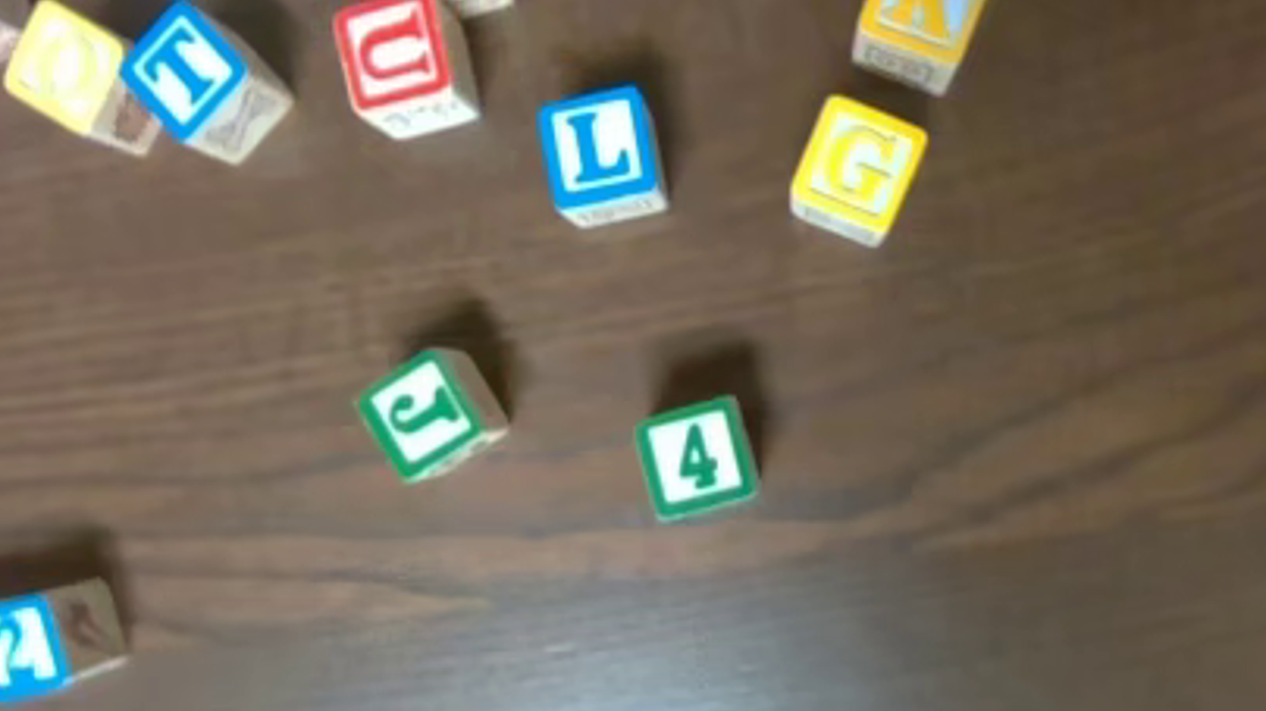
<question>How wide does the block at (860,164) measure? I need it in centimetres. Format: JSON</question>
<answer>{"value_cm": 3}</answer>
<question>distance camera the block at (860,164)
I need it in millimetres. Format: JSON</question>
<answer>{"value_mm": 282}</answer>
